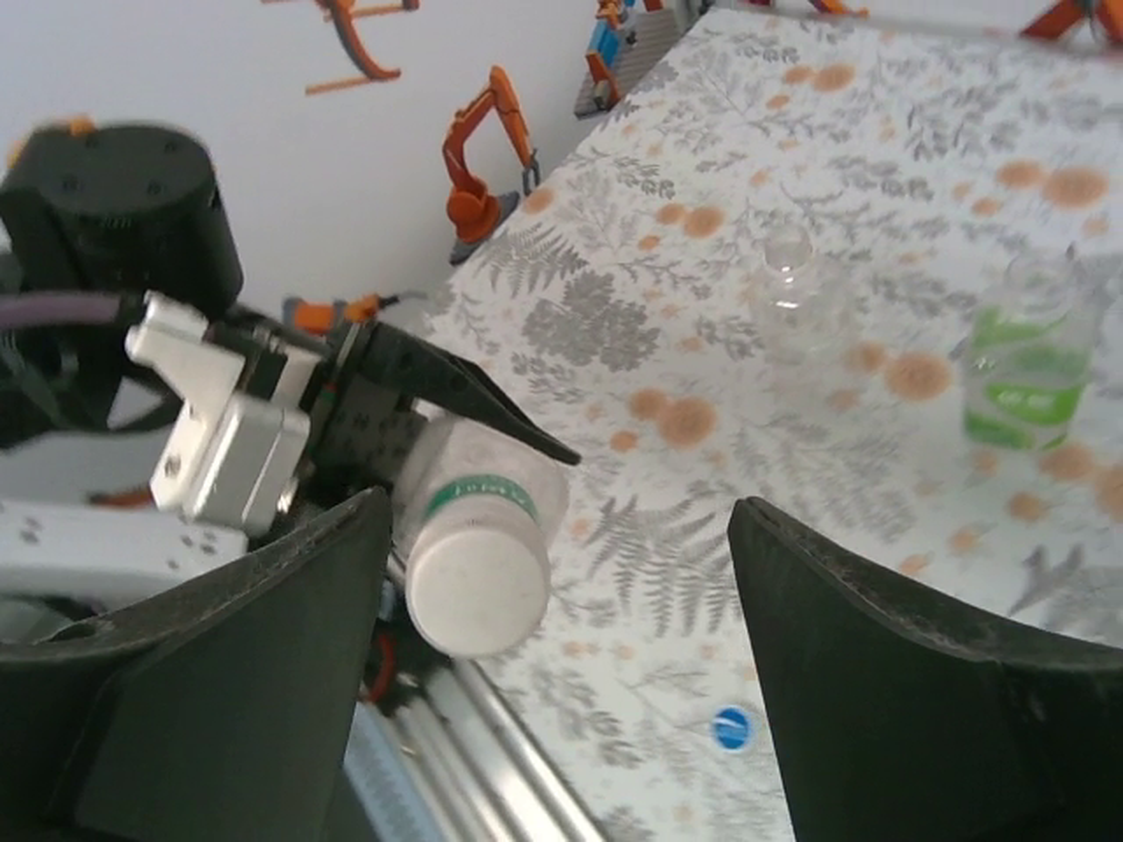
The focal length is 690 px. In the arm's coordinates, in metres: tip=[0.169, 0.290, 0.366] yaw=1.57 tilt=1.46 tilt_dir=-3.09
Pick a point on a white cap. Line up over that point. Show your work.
White cap: pixel (478, 569)
Going straight down, the gripper lands at: (814, 741)
Offset right in the image ≈ -0.037 m
Offset up in the image ≈ 0.002 m
Image right, in the arm's axes = (cos(yaw), sin(yaw)) = (cos(1.57), sin(1.57)) = (0.001, 1.000)
Image up, in the arm's axes = (-sin(yaw), cos(yaw)) = (-1.000, 0.001)
Move = offset right × image right + offset up × image up = -0.037 × (0.001, 1.000) + 0.002 × (-1.000, 0.001) = (-0.002, -0.037) m
Target = tip + move = (0.169, 0.290) + (-0.002, -0.037) = (0.167, 0.253) m
Distance to move = √((-0.002)² + (-0.037)²) = 0.037 m
Lined up before the move (within 0.02 m)? 0.037 ≥ 0.02, so no
